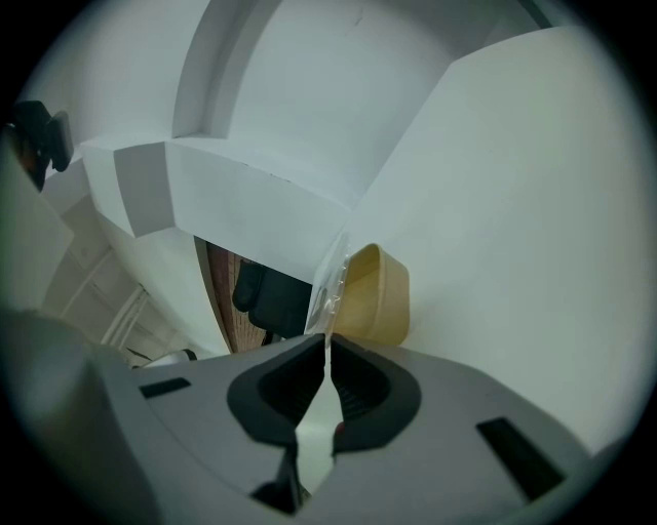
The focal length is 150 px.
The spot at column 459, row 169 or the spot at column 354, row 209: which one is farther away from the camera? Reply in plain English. In this photo, of the spot at column 459, row 169 and the spot at column 354, row 209, the more distant one is the spot at column 354, row 209.
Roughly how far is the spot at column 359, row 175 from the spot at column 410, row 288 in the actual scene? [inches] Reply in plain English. The real-world distance between the spot at column 359, row 175 and the spot at column 410, row 288 is approximately 20.6 inches.
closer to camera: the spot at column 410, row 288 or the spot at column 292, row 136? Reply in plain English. Between the spot at column 410, row 288 and the spot at column 292, row 136, the lens is nearest to the spot at column 410, row 288.
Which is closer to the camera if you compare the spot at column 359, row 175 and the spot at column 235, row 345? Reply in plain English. Of the spot at column 359, row 175 and the spot at column 235, row 345, the one in front from the camera's view is the spot at column 359, row 175.
